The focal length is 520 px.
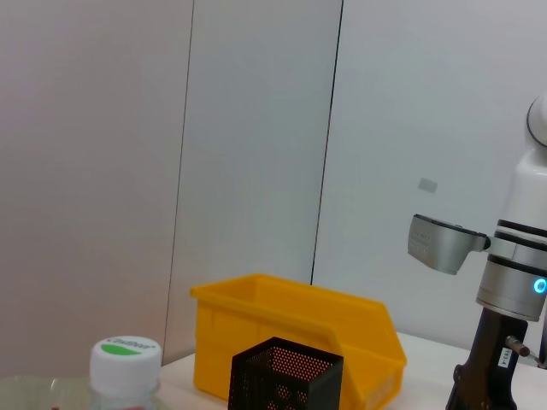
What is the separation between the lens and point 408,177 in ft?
2.990

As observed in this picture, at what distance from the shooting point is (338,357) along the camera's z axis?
454 mm

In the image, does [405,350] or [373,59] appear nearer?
[405,350]

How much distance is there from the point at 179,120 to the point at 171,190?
8.7cm

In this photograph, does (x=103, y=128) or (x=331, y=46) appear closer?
(x=103, y=128)

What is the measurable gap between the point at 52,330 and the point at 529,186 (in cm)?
48.1

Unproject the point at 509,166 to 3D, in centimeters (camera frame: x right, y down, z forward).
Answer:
(38.4, -6.4, 83.4)

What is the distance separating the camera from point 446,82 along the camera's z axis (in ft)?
2.880

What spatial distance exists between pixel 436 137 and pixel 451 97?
0.224 feet

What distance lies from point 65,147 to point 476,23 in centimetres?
67.9

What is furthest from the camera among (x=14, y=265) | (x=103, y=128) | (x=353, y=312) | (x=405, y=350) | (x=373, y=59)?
(x=373, y=59)

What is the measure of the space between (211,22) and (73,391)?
461 millimetres

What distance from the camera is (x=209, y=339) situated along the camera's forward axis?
58.4 centimetres

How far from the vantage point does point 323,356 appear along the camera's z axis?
46.2 cm

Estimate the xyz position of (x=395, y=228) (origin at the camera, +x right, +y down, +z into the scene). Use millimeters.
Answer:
(226, 37, 924)

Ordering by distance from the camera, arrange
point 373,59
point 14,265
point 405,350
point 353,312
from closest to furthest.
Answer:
point 14,265, point 353,312, point 405,350, point 373,59

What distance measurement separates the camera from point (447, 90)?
0.877 meters

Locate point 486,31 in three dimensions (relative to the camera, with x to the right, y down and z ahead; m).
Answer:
(0.352, -0.284, 0.846)

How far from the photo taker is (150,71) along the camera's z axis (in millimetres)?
594

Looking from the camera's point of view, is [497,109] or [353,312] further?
[497,109]

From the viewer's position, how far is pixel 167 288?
0.665m

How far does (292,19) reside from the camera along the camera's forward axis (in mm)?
834

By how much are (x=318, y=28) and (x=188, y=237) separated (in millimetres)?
457
